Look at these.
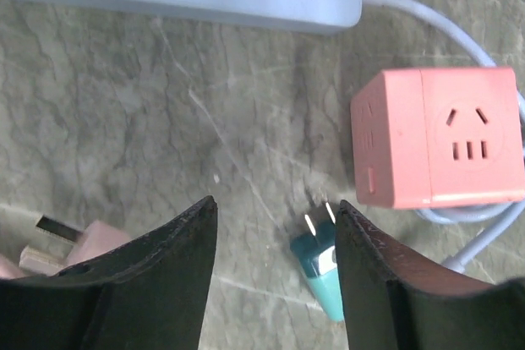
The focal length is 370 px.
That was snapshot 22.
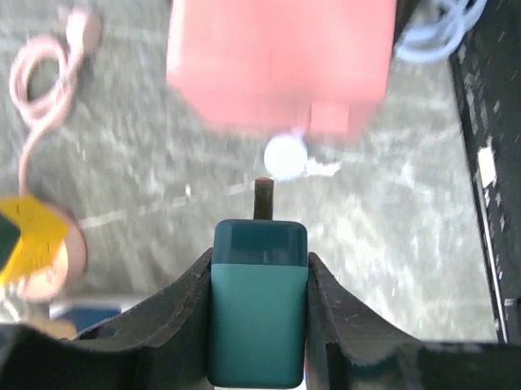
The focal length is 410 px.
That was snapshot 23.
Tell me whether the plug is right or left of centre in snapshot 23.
left
